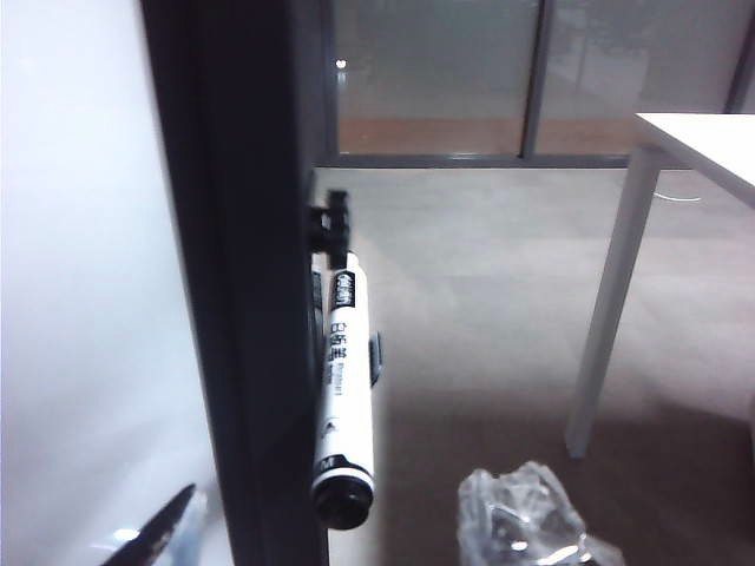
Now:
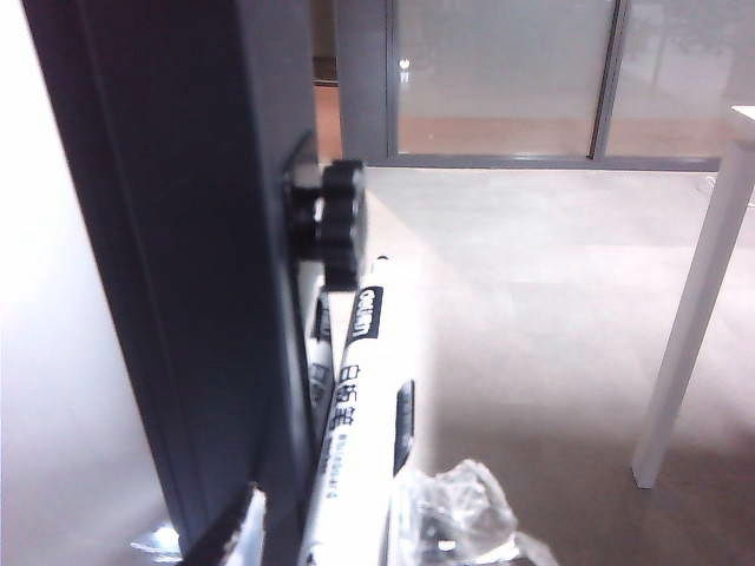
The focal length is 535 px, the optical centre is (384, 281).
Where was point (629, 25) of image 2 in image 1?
[552, 30]
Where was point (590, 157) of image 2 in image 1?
[520, 156]
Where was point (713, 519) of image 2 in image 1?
[636, 482]
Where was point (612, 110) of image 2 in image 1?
[540, 111]
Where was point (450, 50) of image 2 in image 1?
[386, 52]
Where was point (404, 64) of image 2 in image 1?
[340, 64]
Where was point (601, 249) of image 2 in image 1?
[533, 242]
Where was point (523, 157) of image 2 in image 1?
[459, 156]
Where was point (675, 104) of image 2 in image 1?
[596, 105]
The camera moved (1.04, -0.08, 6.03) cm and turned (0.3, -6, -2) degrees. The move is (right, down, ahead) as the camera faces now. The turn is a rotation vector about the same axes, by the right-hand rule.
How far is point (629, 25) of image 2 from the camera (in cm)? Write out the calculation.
Match in image 1: (552, 30)
Lens distortion: small
Corrected for the turn = (552, 30) rotated by (-0.3, 6, 2) degrees = (624, 31)
Shift in y = 31 − 25 = 6 px, too small to triangulate
Estimated depth ≈ 240.7 cm
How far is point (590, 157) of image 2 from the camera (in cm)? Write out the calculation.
Match in image 1: (520, 156)
Lens distortion: small
Corrected for the turn = (520, 156) rotated by (-0.3, 6, 2) degrees = (586, 161)
Shift in x = 586 − 590 = -4 px, too small to triangulate
Estimated depth ≈ 272.0 cm
